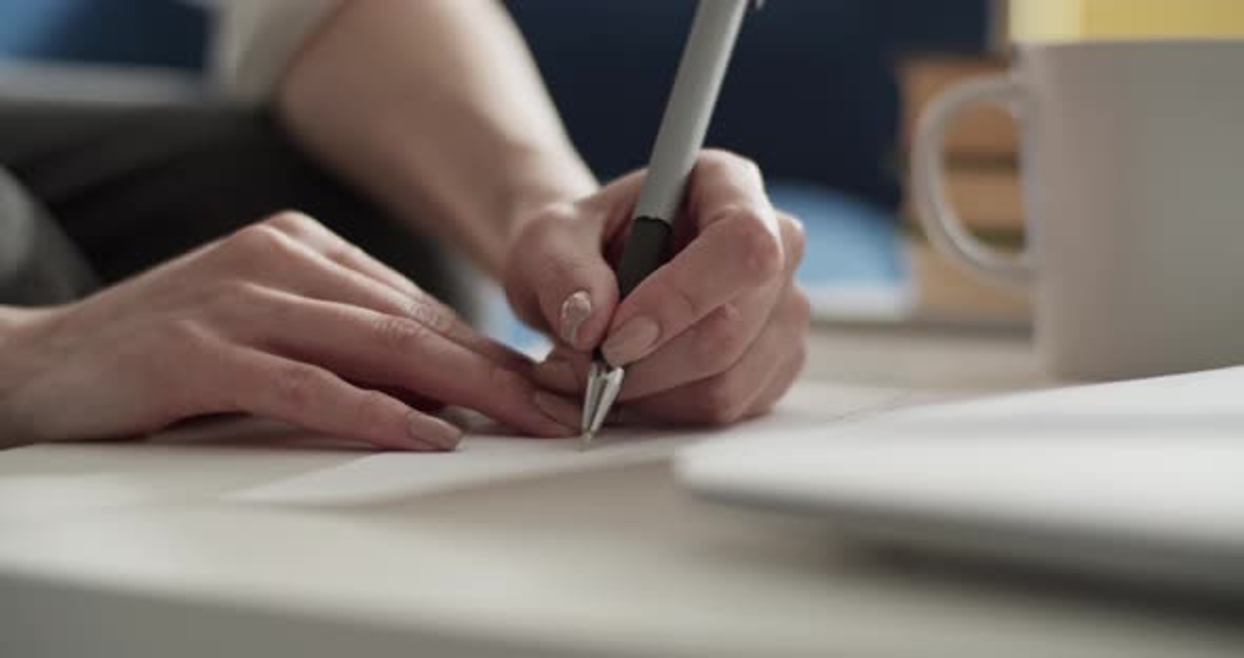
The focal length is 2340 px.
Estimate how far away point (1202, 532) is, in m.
0.401
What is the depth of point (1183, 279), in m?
0.703
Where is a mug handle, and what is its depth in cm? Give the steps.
Location: (937, 188)
Opposite edges: (951, 87), (973, 271)
Size in the image = sqrt((973 - 951)^2 + (271 - 87)^2) = 185 px
Real size: about 6.3 cm
Depth = focal length * real size / size in the image = 2340 * 6.3 / 185 = 79.7 cm
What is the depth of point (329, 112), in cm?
83.5
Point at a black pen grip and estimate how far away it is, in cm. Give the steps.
Location: (644, 254)
Opposite edges: (618, 298), (661, 220)
Size in the image = sqrt((661 - 618)^2 + (298 - 220)^2) = 89 px
Real size: about 2.3 cm
Depth = focal length * real size / size in the image = 2340 * 2.3 / 89 = 60.5 cm
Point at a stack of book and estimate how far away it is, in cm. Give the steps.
Location: (968, 195)
Opposite edges: (954, 55), (977, 323)
Size in the image = sqrt((977 - 954)^2 + (323 - 55)^2) = 269 px
Real size: about 11.7 cm
Depth = focal length * real size / size in the image = 2340 * 11.7 / 269 = 101.8 cm
